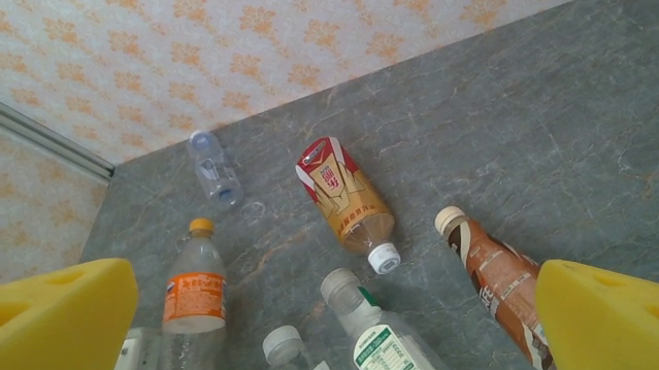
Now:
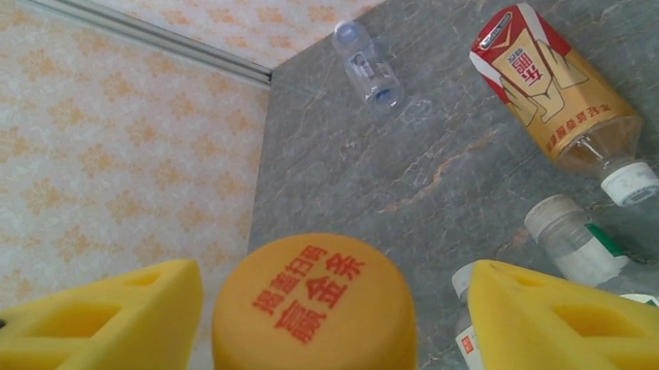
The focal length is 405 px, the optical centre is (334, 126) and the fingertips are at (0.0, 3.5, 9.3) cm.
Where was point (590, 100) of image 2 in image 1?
[364, 201]
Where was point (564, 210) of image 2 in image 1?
[345, 277]
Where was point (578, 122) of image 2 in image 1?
[356, 214]
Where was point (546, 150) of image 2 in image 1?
[338, 236]
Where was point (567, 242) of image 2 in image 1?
[347, 304]
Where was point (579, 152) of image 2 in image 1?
[356, 236]
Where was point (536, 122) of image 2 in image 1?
[333, 215]
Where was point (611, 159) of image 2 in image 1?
[374, 241]
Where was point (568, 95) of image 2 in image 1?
[352, 197]
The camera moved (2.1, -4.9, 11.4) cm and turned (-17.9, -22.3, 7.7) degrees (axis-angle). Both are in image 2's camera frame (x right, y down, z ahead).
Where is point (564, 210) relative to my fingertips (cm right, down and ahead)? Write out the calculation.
In image 1: (345, 277)
Lens distortion: small
With the camera's turn undone = (345, 277) rotated by (17.9, 22.3, -7.7) degrees = (521, 137)
Disparity in y = 137 - 210 = -73 px
Pixels from centre = 137 - 126 = 11 px
Depth = (focal length * move down - pixels from centre * move ahead) / disparity = (405 * (-4.9) - 11 * 11.4) / (-73) = (-1984.5 - 125.4) / (-73) = -2109.9 / (-73) = 28.9 cm
Right of the camera: about 16.7 cm
Down from the camera: about 6.1 cm
From the fingertips = (right, down, depth) - fingertips = (16.7, 6.1, 28.9) - (0.0, 3.5, 9.3) = (16.7, 2.6, 19.6) cm
Between the fingers? no
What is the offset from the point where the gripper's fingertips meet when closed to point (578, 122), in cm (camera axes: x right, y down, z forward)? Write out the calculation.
In image 1: (356, 214)
Lens distortion: small
With the camera's turn undone = (356, 214) rotated by (17.9, 22.3, -7.7) degrees = (529, 72)
Disparity in y = 72 - 122 = -50 px
Pixels from centre = 72 - 126 = -54 px
Depth = (focal length * move down - pixels from centre * move ahead) / disparity = (405 * (-4.9) - (-54) * 11.4) / (-50) = (-1984.5 - (-615.6)) / (-50) = -1368.9 / (-50) = 27.4 cm
Right of the camera: about 16.7 cm
Down from the camera: about -0.3 cm
From the fingertips = (right, down, depth) - fingertips = (16.7, -0.3, 27.4) - (0.0, 3.5, 9.3) = (16.7, -3.8, 18.1) cm
Between the fingers? no
